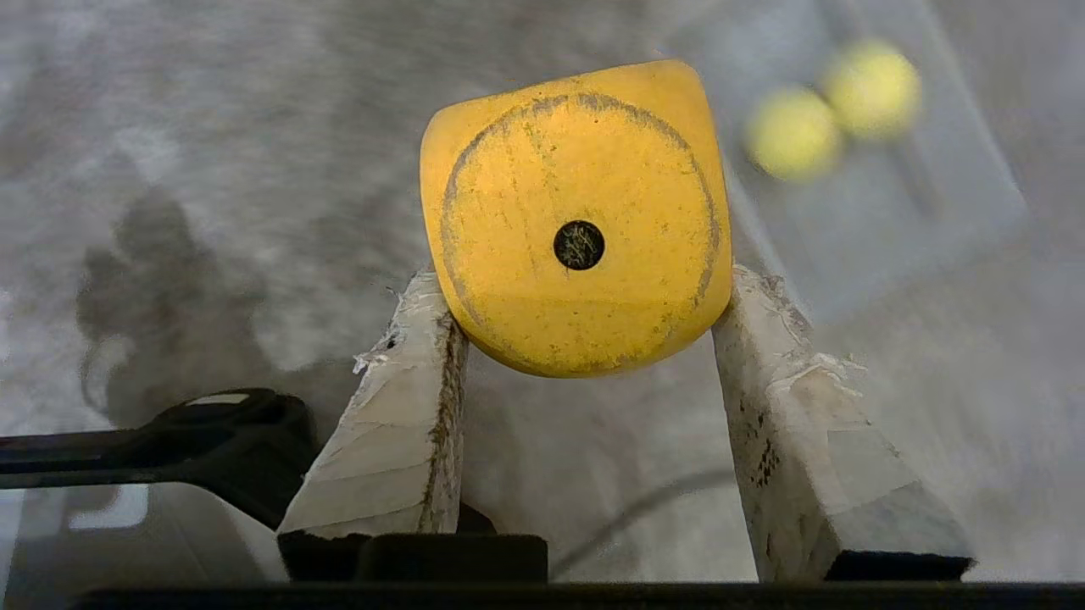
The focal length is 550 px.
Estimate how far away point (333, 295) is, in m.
0.538
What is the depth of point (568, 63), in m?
0.487
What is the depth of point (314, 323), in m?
0.545
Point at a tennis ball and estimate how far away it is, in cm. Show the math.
Position in the image: (792, 134)
Edge pixels: (775, 92), (807, 179)
Size in pixels = √((807 - 775)² + (179 - 92)²) = 93 px
Physical size ≈ 8.2 cm
Distance from the camera = focal length × physical size / size in pixels = 550 × 8.2 / 93 = 48.5 cm
